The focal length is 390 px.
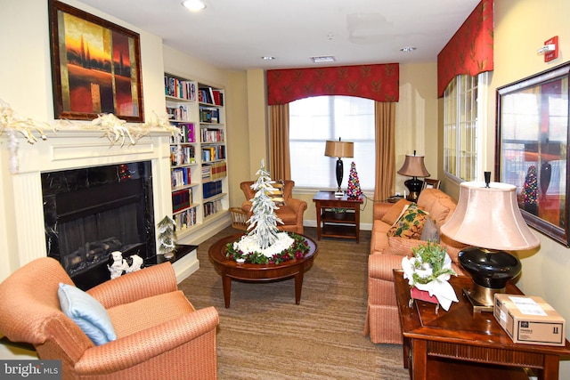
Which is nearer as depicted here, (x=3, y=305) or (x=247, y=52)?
(x=3, y=305)

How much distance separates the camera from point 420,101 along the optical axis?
5855 millimetres

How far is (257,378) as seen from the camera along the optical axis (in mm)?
2461

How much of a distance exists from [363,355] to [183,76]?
12.8ft

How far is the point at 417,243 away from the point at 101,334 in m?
2.07

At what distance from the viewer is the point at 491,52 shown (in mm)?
3033

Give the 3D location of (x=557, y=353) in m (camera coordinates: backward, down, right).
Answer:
(-1.66, 0.69, 1.15)

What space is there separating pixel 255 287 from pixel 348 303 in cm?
96

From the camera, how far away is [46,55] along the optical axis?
289 cm

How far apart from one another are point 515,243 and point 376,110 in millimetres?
4425

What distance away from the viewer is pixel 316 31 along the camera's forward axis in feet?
13.2

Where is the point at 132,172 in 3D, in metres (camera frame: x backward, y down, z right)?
(-3.83, -0.17, -1.48)

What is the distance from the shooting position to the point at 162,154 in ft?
13.5

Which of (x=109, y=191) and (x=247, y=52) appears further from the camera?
(x=247, y=52)

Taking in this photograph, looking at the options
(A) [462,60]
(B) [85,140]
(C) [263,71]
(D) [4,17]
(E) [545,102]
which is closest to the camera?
(E) [545,102]

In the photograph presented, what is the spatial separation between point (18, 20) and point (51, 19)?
10.0 inches

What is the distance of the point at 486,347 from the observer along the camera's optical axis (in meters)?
1.76

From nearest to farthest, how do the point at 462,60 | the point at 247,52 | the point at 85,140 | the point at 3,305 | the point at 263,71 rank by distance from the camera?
the point at 3,305
the point at 85,140
the point at 462,60
the point at 247,52
the point at 263,71

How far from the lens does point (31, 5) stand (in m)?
2.76

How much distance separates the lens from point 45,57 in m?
2.88

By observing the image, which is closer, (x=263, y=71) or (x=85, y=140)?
(x=85, y=140)

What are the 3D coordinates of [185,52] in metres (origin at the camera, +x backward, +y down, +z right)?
(-4.98, -1.75, -1.26)

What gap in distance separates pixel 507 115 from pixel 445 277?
1392mm
